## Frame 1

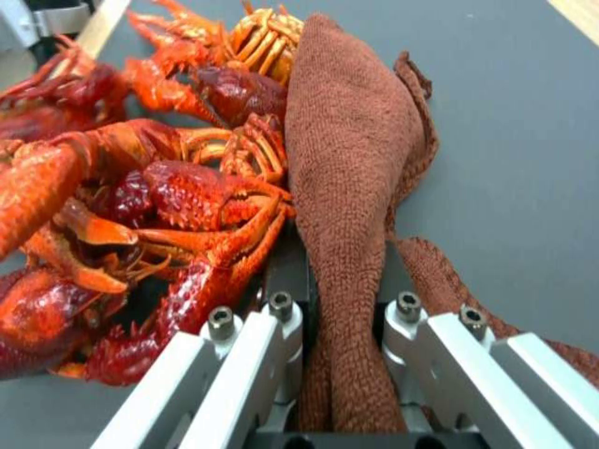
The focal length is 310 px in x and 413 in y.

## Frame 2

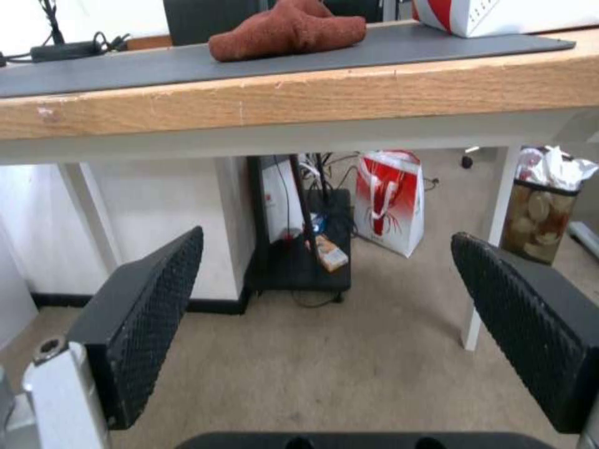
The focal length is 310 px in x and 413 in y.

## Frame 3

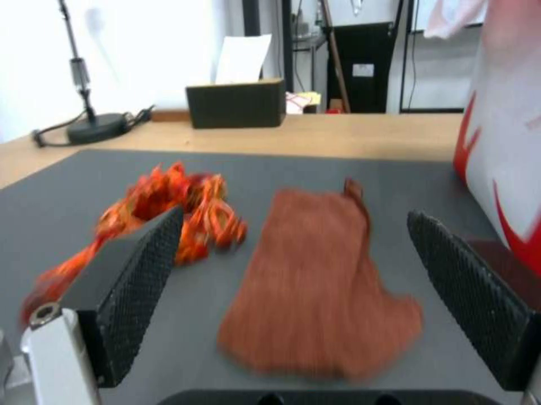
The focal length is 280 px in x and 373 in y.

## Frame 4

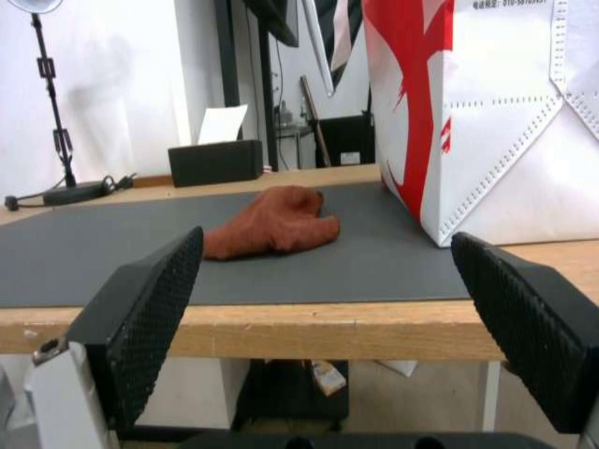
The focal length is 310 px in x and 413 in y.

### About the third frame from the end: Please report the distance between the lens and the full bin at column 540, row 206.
Roughly 120.3 cm from the viewpoint.

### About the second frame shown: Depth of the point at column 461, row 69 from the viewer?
I'd estimate 18.1 cm.

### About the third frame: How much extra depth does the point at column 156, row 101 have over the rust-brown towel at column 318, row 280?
60.6 cm, approximately.

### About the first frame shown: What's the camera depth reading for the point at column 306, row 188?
Around 12.0 cm.

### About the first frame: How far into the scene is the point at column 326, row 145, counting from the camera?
It's roughly 12.3 cm from the lens.

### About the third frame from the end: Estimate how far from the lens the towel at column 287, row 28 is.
27.3 cm.

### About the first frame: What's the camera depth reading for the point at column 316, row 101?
It's 13.3 cm away.

